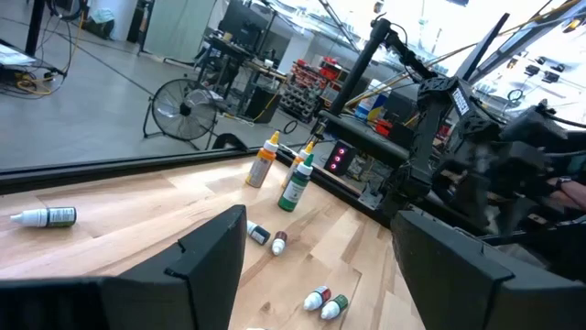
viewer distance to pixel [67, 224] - 310 millimeters
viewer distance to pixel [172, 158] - 533 millimeters
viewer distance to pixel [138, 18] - 4576 millimeters
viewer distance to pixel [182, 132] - 2757 millimeters
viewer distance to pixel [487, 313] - 63 millimeters
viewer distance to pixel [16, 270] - 256 millimeters
